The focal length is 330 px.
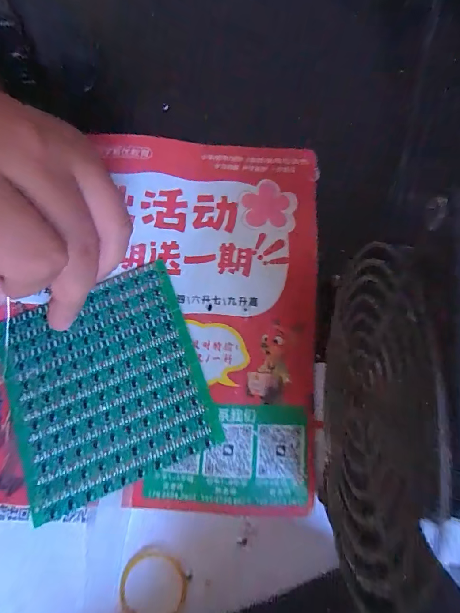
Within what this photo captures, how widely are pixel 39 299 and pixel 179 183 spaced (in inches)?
3.99

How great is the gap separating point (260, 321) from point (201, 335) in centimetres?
3.3

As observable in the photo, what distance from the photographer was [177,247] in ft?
0.634

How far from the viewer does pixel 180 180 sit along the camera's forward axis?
0.194m

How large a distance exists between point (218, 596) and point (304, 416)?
90 millimetres

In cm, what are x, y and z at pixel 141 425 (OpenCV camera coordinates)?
(-4.3, 5.7, 18.4)

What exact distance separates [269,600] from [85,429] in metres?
0.120

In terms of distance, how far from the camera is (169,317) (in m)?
0.188

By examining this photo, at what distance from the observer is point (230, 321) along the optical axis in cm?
18.6

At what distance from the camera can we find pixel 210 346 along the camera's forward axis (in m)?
0.187

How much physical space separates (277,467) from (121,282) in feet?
0.414

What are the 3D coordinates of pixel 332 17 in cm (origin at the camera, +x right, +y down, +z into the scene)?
(8.1, -23.1, 22.6)

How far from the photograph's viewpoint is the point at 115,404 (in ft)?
0.610

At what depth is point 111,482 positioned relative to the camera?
0.181 m

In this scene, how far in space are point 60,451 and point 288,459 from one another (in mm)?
113

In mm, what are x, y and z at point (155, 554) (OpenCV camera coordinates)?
(-34, 116, 185)

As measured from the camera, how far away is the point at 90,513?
0.624 ft

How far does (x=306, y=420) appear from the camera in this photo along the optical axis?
18.4cm
